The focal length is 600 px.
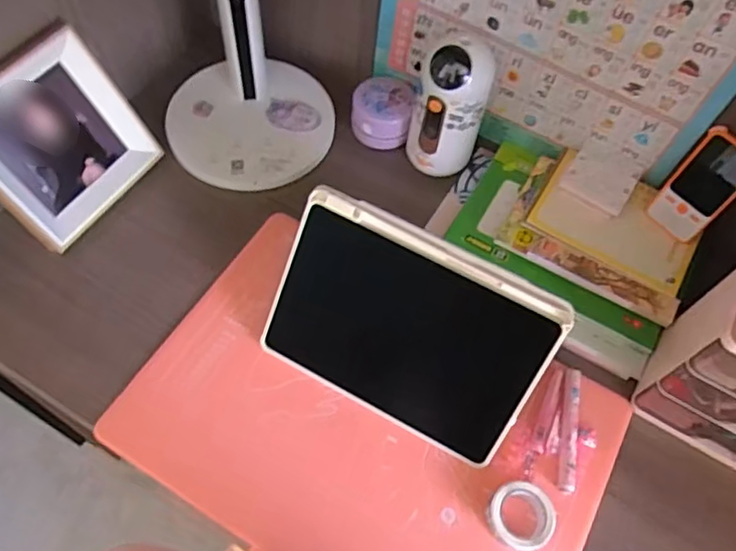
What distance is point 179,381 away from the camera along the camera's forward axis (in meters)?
0.62

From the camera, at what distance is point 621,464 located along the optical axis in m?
0.61

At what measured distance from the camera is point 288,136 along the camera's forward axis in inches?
29.74

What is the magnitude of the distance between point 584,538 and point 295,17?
70.0 centimetres

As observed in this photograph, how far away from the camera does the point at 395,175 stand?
0.77m

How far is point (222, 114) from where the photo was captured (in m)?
0.77

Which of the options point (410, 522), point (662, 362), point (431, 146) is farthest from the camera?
point (431, 146)

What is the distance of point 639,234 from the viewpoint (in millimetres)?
662

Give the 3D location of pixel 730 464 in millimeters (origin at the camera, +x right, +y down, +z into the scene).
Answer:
(368, 192, 606)

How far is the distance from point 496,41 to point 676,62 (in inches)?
7.26

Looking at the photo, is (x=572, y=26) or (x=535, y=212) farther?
(x=535, y=212)

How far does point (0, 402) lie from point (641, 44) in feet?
4.33

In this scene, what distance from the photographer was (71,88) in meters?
0.65

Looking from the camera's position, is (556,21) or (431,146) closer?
(556,21)

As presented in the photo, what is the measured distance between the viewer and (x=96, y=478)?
1261mm

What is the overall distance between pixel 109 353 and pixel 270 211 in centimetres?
24.9

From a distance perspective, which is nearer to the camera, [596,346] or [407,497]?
[407,497]

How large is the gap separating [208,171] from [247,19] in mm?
180

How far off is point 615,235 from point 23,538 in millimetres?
1267

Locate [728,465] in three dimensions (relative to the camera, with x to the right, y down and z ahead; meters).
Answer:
(0.368, 0.194, 0.608)

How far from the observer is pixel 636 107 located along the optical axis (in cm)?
62.9

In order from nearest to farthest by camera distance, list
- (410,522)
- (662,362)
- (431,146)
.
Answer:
(410,522) → (662,362) → (431,146)

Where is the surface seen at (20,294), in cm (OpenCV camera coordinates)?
(-37.5, 2.0, 64.8)
